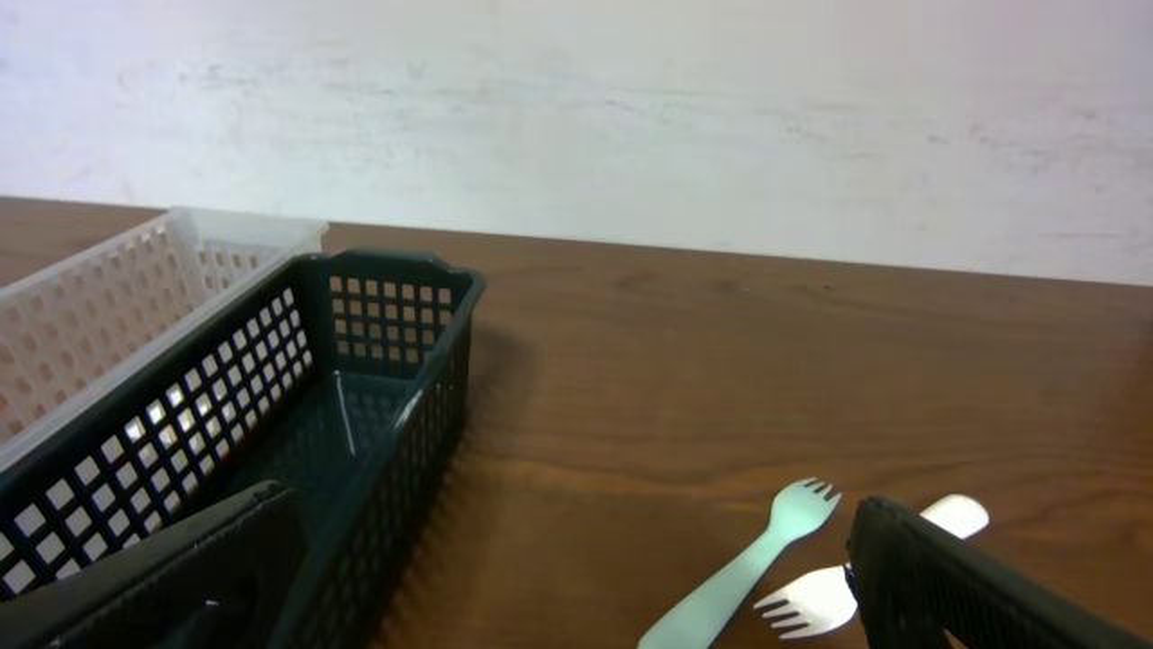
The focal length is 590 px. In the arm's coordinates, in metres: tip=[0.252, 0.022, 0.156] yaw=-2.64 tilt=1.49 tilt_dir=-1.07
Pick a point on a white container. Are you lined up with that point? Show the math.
White container: pixel (105, 307)
Where the gripper would land if lowered vertically: below the picture
Gap right in the picture: about -0.301 m
Gap up in the picture: about 0.262 m
Picture right, in the arm's axes = (cos(yaw), sin(yaw)) = (cos(-2.64), sin(-2.64)) = (-0.877, -0.481)
Picture up, in the arm's axes = (-sin(yaw), cos(yaw)) = (0.481, -0.877)
Move = gap right * picture right + gap up * picture up = -0.301 * (-0.877, -0.481) + 0.262 * (0.481, -0.877) = (0.390, -0.085) m
Goal = tip + move = (0.252, 0.022) + (0.390, -0.085) = (0.642, -0.063) m
Length of the move = sqrt(0.390^2 + (-0.085)^2) = 0.399 m
Lined up (within 0.02 m)? 0.399 >= 0.02, so no
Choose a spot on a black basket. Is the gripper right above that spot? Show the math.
Black basket: pixel (301, 395)
Where the gripper would land if lowered vertically: below the picture
Gap right in the picture: about -0.175 m
Gap up in the picture: about 0.236 m
Picture right, in the arm's axes = (cos(yaw), sin(yaw)) = (cos(-2.64), sin(-2.64)) = (-0.877, -0.481)
Picture up, in the arm's axes = (-sin(yaw), cos(yaw)) = (0.481, -0.877)
Move = gap right * picture right + gap up * picture up = -0.175 * (-0.877, -0.481) + 0.236 * (0.481, -0.877) = (0.267, -0.123) m
Goal = tip + move = (0.252, 0.022) + (0.267, -0.123) = (0.519, -0.101) m
Length of the move = sqrt(0.267^2 + (-0.123)^2) = 0.294 m
Lined up (within 0.02 m)? 0.294 >= 0.02, so no
